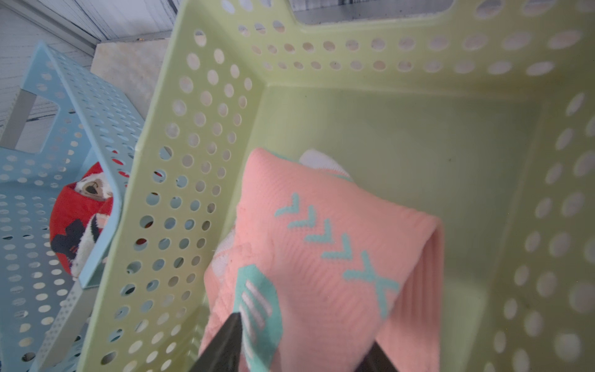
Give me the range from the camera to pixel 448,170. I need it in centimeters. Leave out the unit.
12.5
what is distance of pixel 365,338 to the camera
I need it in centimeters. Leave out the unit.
6.3
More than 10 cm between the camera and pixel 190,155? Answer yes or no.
Yes.
